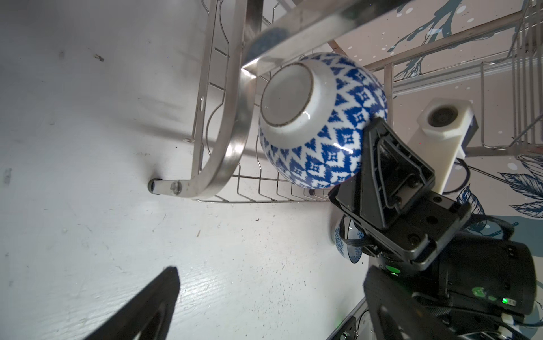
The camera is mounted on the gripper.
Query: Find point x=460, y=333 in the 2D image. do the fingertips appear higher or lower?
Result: higher
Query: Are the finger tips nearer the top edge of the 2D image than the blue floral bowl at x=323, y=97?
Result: no
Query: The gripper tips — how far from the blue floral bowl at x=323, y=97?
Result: 10.8 cm
